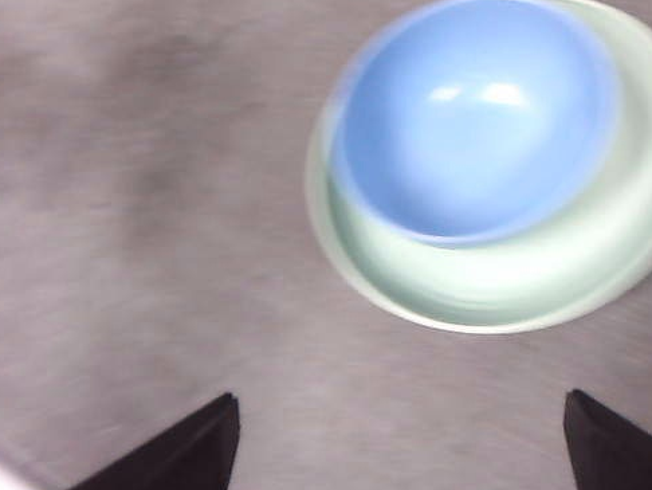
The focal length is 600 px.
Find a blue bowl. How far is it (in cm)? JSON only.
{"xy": [474, 113], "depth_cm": 36.2}
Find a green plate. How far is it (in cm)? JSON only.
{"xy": [632, 228], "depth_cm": 30.9}
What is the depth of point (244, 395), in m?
0.34
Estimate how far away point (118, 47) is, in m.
0.45
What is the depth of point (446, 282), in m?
0.33
